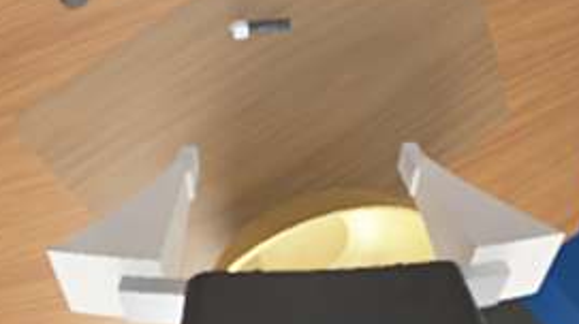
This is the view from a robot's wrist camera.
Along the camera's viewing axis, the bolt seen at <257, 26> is 24 cm out.
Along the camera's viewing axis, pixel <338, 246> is 37 cm out.
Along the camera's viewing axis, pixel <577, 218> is 50 cm out.
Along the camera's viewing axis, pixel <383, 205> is 26 cm out.
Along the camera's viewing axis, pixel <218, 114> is 28 cm out.
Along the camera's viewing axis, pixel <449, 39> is 29 cm out.
